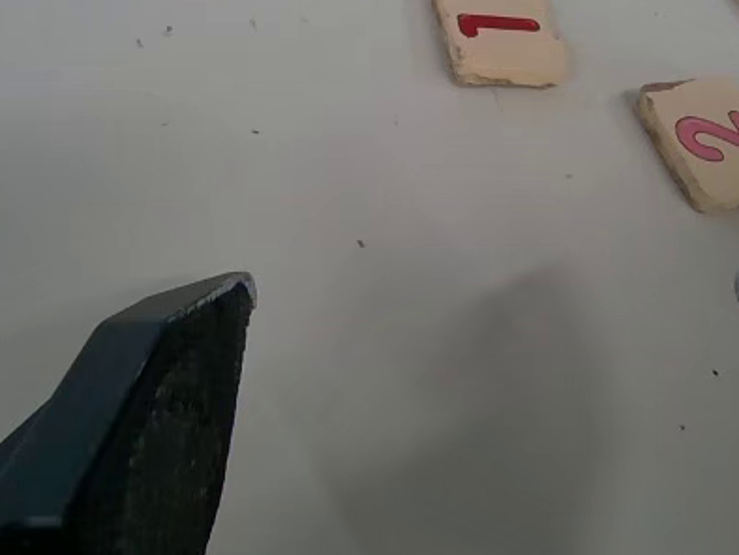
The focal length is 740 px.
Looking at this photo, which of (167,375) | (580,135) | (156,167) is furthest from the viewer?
(580,135)

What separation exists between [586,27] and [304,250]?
97 millimetres

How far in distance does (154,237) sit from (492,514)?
70 mm

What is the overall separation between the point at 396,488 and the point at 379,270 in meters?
0.04

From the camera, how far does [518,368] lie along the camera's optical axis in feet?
0.41

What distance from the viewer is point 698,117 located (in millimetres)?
158

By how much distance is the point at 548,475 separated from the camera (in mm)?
116

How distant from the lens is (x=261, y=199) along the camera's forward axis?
13.3 centimetres

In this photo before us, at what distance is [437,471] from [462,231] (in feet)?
0.15

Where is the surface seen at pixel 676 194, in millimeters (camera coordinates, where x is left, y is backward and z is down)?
(-65, -151, -18)

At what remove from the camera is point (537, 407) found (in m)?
0.12

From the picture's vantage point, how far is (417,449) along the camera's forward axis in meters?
0.12

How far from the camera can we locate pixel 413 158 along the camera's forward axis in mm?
144

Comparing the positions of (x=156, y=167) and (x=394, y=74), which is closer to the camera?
(x=156, y=167)

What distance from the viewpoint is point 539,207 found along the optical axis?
143mm

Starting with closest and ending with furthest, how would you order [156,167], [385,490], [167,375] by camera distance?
[167,375] < [385,490] < [156,167]

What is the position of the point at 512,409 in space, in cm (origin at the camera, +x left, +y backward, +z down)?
(-2.3, -12.0, 2.1)

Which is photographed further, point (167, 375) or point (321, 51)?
point (321, 51)

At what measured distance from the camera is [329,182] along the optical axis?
0.14 meters

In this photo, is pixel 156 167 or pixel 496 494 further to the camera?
pixel 156 167

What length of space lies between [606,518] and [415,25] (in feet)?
0.36

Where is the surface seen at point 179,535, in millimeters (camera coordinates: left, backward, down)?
(19, -77, 25)

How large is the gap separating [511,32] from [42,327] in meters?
0.11
